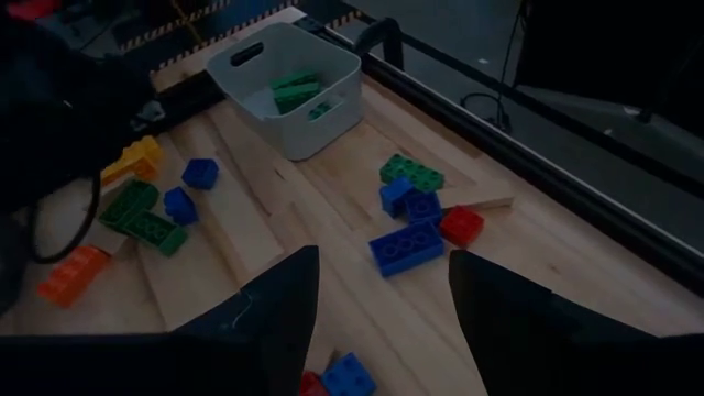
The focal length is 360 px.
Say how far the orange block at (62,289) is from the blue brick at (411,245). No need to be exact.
About 368mm.
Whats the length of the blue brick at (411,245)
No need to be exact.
close to 64mm
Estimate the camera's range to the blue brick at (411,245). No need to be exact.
The camera is 337mm from the blue brick at (411,245).
